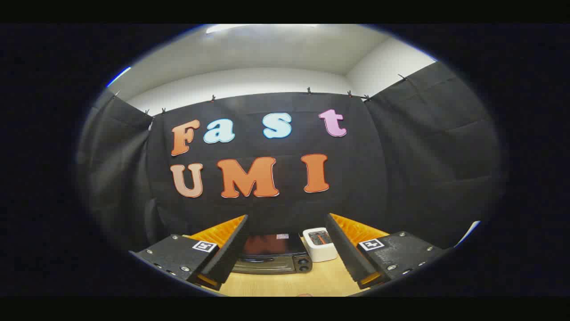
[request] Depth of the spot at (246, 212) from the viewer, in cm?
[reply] 81.0
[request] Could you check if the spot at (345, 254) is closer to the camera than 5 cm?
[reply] no
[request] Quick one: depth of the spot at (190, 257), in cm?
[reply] 5.5
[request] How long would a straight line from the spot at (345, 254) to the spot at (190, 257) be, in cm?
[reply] 12.4
